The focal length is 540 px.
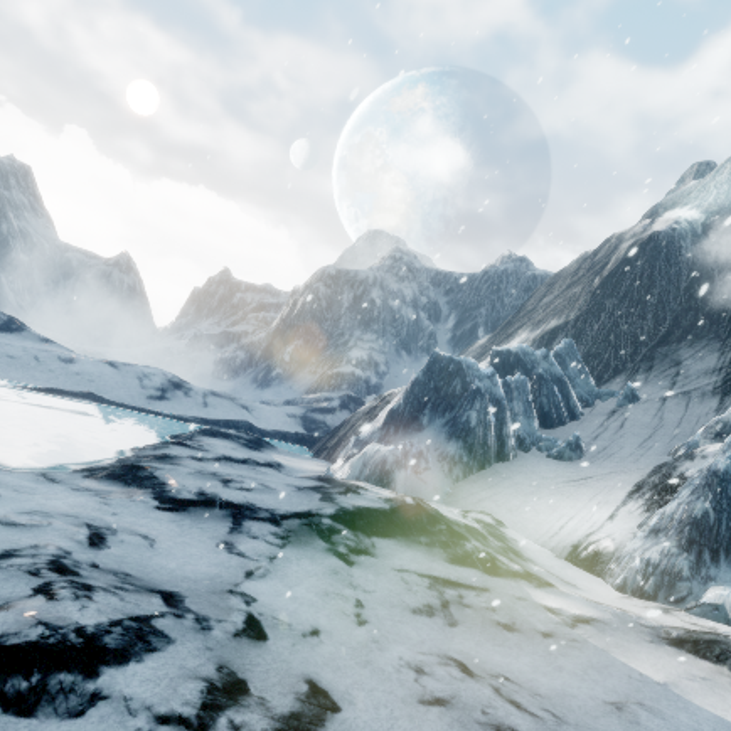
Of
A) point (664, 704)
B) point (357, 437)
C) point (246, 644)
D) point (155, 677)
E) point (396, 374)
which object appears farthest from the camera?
point (396, 374)

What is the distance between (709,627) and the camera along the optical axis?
12.0 meters

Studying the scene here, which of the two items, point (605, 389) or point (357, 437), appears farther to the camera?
point (605, 389)

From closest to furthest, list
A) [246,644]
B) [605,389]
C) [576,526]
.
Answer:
[246,644] → [576,526] → [605,389]

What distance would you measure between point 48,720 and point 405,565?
822cm

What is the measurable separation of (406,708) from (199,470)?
1062cm

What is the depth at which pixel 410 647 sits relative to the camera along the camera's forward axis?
25.7 feet

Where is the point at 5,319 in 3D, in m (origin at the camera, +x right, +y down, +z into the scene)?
(-28.56, -3.51, 42.52)

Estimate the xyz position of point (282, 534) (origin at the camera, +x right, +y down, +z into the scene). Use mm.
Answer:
(-1811, 3698, 11370)

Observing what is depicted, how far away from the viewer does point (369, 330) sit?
72.0 metres

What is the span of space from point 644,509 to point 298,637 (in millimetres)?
16651

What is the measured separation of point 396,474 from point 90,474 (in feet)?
41.6

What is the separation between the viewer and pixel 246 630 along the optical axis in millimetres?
6730

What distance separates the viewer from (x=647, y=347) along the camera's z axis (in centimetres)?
3819

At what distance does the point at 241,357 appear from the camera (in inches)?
2886

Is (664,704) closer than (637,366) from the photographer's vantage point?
Yes

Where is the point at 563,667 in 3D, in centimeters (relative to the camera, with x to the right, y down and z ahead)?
(334, 513, 880)

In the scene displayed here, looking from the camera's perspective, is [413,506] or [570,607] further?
[413,506]

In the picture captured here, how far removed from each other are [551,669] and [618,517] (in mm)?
12597

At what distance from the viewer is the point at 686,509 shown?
57.6 feet

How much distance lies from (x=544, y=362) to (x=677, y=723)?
28646mm

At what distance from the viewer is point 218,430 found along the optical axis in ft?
90.0

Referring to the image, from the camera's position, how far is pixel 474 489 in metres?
23.3
